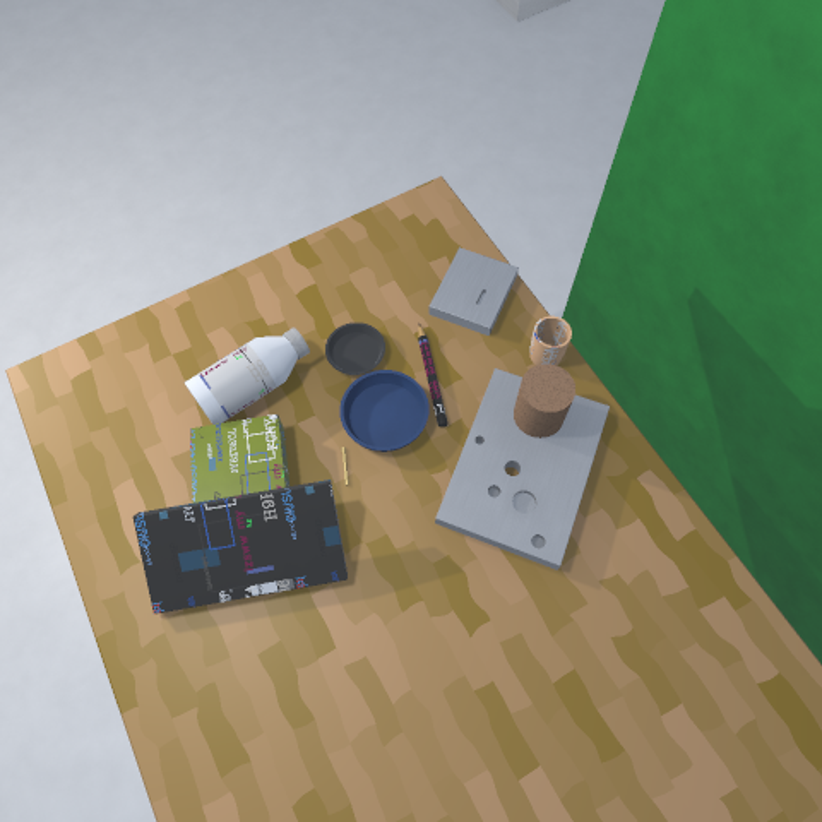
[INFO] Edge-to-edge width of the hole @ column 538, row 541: 1.3 cm
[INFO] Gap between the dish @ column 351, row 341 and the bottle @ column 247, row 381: 1.7 cm
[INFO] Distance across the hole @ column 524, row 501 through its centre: 2.2 cm
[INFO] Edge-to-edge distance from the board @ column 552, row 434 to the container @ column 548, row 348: 2.5 cm
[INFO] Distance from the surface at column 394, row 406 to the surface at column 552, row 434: 15.7 cm
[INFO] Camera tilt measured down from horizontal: 64 degrees
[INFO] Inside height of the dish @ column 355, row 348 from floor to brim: 0.9 cm
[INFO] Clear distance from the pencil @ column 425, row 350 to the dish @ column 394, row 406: 0.8 cm
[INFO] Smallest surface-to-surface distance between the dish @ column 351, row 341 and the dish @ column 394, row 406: 0.5 cm
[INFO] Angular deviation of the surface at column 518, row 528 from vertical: 90 degrees
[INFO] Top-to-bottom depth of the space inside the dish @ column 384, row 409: 1.4 cm
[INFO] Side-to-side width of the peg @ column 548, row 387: 4.9 cm
